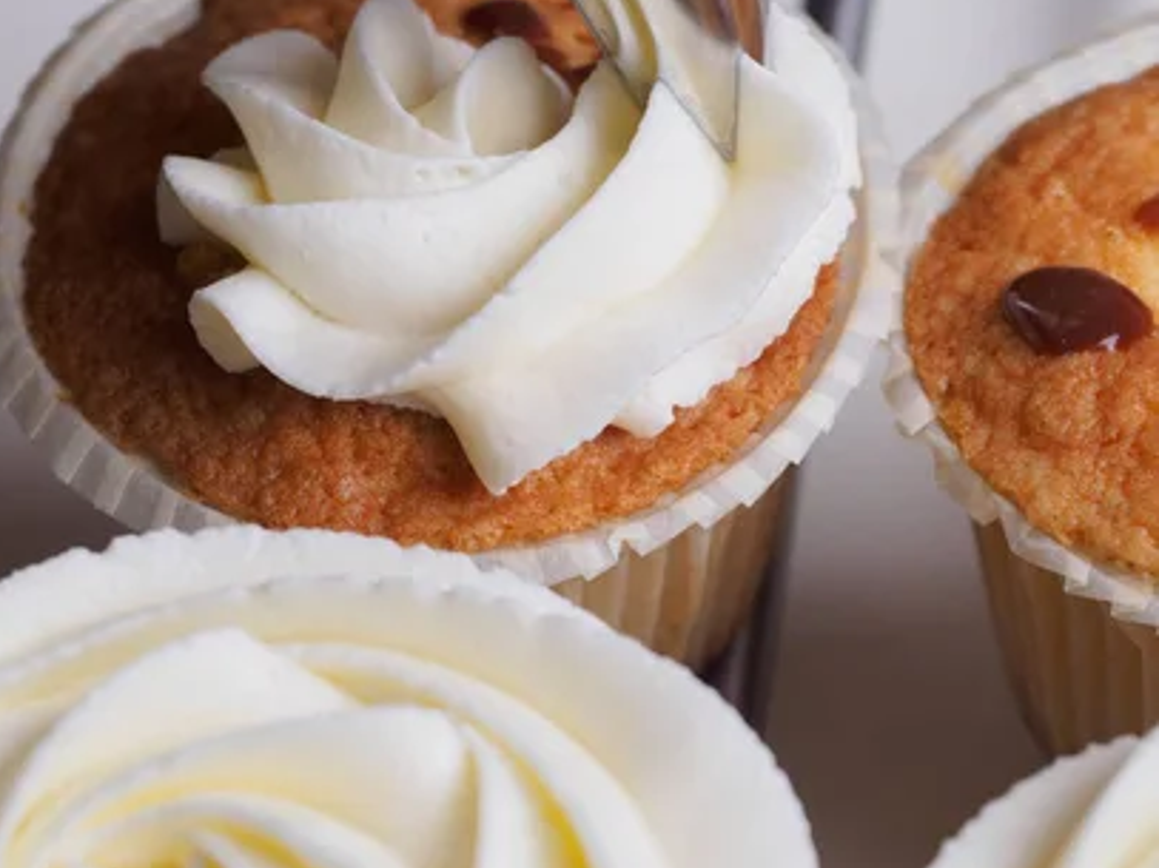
physical length of the white frosting swirl @ <508, 231>: 2 in.
